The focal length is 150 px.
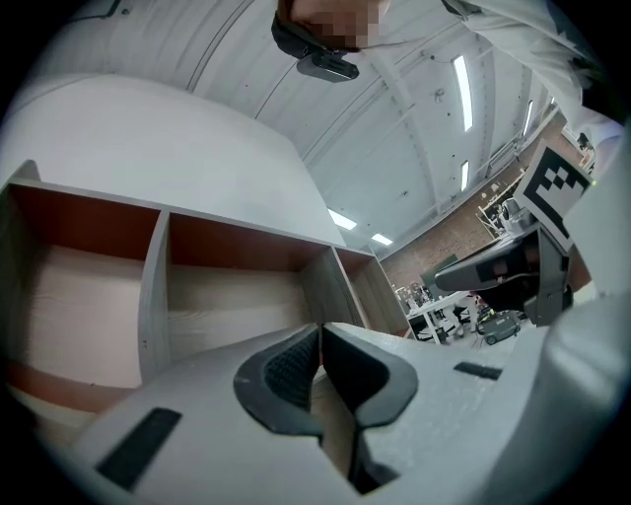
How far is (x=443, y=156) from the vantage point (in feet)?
6.68

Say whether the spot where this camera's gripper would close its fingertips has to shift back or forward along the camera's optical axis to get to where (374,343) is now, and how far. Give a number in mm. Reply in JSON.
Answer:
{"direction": "back", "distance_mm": 38}

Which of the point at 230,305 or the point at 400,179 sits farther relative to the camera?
the point at 400,179

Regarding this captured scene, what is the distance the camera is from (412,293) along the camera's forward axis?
7.500 ft

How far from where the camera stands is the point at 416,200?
3.08 m

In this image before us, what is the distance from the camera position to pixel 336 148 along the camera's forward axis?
171.2 cm

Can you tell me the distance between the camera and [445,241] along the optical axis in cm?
360.0

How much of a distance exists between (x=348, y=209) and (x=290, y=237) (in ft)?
8.97

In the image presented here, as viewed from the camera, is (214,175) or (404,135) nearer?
(214,175)

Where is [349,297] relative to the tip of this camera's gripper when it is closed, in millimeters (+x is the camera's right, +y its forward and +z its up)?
(59, 181, -37)

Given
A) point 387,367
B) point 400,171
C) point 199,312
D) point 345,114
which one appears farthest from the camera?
point 400,171

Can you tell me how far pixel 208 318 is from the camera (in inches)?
8.26

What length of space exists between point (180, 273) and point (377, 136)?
242.9cm

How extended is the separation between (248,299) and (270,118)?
5.832 feet

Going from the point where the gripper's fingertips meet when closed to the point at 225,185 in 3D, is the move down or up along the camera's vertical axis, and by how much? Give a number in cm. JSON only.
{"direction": "up", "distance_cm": 28.0}

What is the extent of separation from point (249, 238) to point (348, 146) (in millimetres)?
2106

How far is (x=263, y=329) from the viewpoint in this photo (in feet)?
0.87

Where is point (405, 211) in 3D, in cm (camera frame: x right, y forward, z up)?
(223.5, 335.2, 103.4)

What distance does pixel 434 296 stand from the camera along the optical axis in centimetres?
181.8

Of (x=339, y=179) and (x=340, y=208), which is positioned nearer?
(x=339, y=179)

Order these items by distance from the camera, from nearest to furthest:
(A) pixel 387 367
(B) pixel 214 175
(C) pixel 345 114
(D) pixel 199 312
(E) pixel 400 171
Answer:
(A) pixel 387 367, (D) pixel 199 312, (B) pixel 214 175, (C) pixel 345 114, (E) pixel 400 171

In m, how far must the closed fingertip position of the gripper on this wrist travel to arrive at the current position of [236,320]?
0.22

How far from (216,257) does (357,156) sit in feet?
7.46

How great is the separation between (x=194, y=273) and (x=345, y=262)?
0.40 meters

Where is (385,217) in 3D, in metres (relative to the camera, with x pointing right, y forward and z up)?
(1.637, 3.338, 0.844)

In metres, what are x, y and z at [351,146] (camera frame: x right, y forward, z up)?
(0.467, 1.724, 1.425)

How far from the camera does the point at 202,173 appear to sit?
1.270ft
